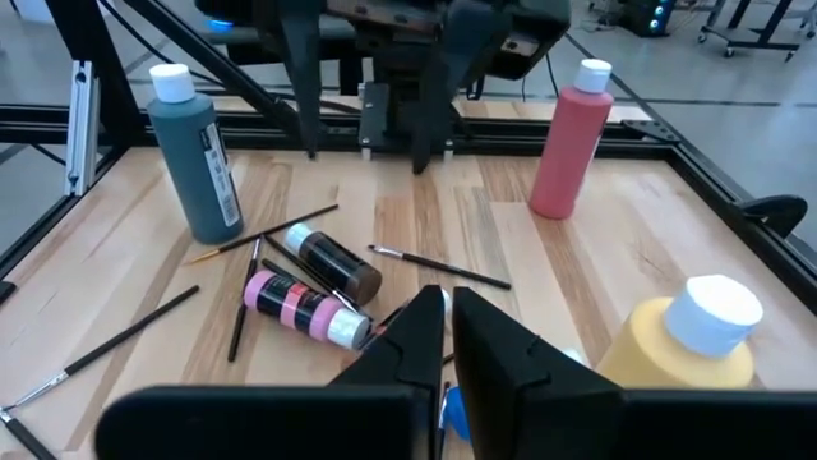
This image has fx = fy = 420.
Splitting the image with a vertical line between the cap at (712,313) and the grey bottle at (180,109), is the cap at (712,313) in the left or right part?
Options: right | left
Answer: right
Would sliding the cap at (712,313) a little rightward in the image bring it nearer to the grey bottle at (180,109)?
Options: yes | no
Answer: no
